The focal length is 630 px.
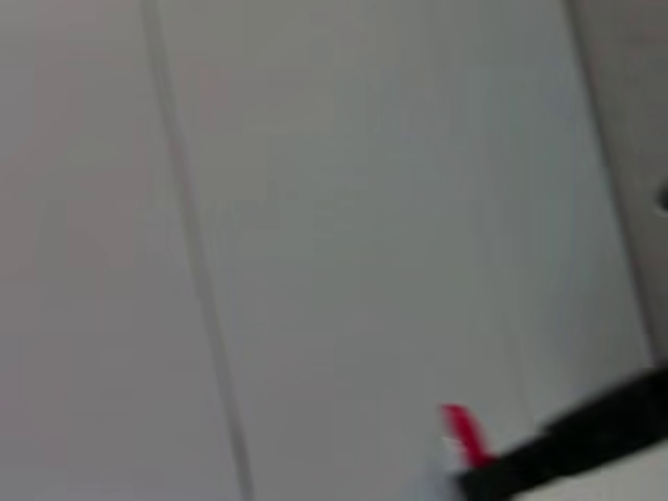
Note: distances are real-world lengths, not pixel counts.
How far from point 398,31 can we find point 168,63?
235 millimetres

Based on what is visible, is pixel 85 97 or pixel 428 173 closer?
pixel 85 97

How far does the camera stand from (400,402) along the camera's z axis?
536 millimetres

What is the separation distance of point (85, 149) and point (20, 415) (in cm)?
16.2

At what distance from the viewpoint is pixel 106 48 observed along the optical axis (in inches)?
16.29

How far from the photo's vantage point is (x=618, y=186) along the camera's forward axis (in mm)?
697

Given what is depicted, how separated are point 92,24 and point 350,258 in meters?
0.256

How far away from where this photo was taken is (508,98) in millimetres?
650

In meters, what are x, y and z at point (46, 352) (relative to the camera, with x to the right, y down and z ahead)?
(-0.163, 0.057, 0.372)

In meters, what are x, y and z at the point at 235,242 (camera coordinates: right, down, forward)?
(-0.067, -0.008, 0.464)

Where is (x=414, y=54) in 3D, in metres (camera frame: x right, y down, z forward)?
(0.081, -0.183, 0.589)

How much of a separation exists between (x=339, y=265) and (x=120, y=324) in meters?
0.190

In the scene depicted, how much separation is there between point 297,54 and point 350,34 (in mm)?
69

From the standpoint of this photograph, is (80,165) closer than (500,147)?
Yes

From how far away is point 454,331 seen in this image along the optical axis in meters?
0.575

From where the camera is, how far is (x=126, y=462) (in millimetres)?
406

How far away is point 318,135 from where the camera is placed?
52.9cm

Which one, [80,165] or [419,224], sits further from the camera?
[419,224]

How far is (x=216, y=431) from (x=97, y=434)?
80mm

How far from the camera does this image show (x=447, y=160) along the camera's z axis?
597 millimetres

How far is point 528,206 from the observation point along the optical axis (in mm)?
644
